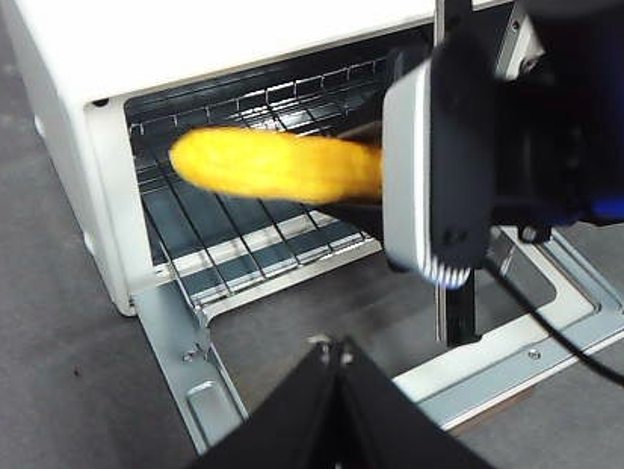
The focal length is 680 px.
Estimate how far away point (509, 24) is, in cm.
42.7
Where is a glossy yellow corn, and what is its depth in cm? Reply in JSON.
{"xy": [245, 162], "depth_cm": 24.3}
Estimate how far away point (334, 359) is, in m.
0.12
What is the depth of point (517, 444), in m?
0.43
